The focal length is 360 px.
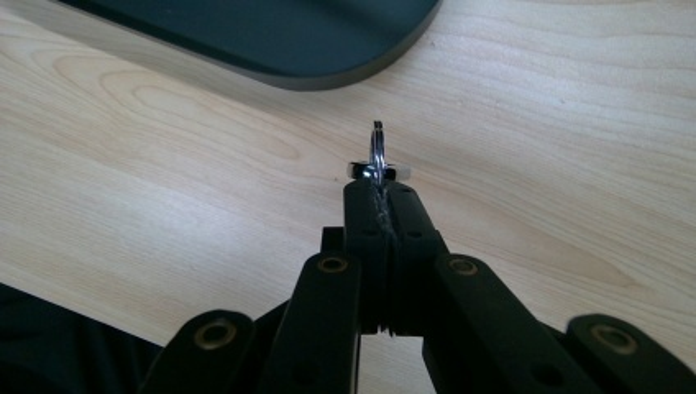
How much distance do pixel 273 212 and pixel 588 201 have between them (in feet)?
0.56

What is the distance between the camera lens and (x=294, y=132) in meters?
0.20

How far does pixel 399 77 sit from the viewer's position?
191 mm

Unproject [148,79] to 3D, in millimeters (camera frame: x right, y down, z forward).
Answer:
(-114, -67, 203)

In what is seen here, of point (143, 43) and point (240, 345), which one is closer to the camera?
point (240, 345)

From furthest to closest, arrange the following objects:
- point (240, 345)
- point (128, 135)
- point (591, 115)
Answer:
point (128, 135) > point (591, 115) > point (240, 345)

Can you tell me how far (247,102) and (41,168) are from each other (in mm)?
133

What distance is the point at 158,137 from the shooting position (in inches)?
8.06

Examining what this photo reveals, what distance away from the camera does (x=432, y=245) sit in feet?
0.26

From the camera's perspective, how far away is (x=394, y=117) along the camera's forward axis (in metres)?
0.19

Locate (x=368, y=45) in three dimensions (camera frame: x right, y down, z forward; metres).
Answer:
(0.011, -0.081, 0.190)

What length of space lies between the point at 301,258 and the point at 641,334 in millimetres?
163

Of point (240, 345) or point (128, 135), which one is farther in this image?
point (128, 135)

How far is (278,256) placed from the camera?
0.20 m

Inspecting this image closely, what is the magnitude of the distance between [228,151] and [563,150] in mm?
181

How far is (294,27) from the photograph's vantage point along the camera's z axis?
0.19 metres

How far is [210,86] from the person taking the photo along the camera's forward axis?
20.0 cm
